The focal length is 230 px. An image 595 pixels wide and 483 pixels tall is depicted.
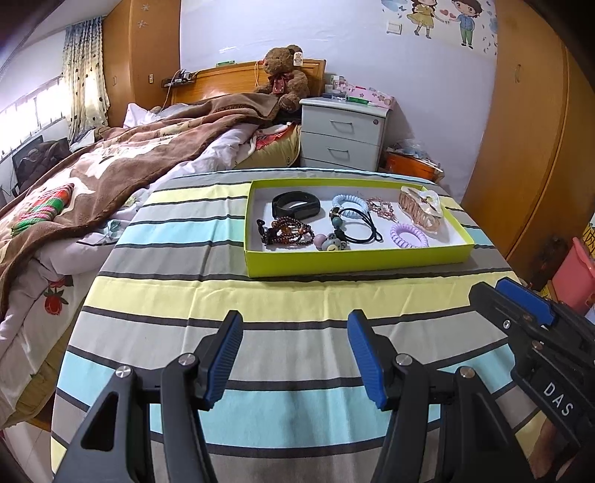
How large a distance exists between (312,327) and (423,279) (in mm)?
138

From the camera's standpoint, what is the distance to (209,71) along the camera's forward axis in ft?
4.295

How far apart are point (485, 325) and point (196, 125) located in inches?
47.95

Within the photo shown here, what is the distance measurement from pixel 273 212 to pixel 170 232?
13.9 cm

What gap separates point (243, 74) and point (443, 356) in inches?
73.11

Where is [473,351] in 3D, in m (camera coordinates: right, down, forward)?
(0.175, 0.093, 0.158)

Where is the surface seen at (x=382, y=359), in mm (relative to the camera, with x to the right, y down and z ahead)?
(34, 40, 77)

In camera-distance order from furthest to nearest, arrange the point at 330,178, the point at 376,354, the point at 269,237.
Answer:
the point at 330,178, the point at 269,237, the point at 376,354

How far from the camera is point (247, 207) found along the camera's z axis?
255 mm

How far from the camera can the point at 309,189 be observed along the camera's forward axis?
0.319m

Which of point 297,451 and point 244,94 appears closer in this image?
point 297,451

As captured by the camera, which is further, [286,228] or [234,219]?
[234,219]

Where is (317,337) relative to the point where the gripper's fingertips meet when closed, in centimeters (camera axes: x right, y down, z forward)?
(1.9, 3.2, 4.7)

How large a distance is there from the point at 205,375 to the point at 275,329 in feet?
0.377

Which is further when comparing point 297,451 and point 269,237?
point 269,237

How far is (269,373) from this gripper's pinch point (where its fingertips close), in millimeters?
60

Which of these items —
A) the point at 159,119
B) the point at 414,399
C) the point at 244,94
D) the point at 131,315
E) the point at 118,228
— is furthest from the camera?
the point at 159,119

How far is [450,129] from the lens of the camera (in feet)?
3.244

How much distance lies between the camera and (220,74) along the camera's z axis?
1304 millimetres

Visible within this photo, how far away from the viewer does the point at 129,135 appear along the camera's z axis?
3.355ft

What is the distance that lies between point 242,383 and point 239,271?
11.1cm

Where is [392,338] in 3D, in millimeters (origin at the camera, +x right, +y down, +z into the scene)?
(85, 72, 176)

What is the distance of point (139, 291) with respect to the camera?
7.78 inches

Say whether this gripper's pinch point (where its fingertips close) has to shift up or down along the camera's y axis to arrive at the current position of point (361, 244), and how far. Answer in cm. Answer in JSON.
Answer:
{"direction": "up", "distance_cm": 4.8}

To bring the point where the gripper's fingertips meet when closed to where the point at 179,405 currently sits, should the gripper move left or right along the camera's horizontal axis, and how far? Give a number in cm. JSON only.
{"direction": "left", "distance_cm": 3.5}

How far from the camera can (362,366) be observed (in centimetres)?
8.9

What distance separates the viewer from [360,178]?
400 mm
